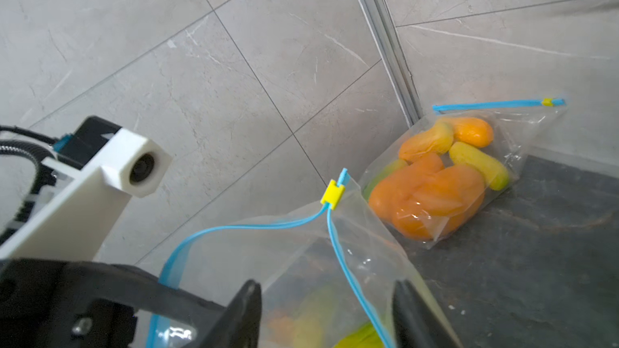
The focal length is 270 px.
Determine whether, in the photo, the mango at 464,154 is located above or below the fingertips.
Above
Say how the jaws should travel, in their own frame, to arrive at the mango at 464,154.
Right: 22.5 cm; down: 14.5 cm; forward: 34.5 cm
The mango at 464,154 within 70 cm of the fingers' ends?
Yes
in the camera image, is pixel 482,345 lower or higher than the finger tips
Lower
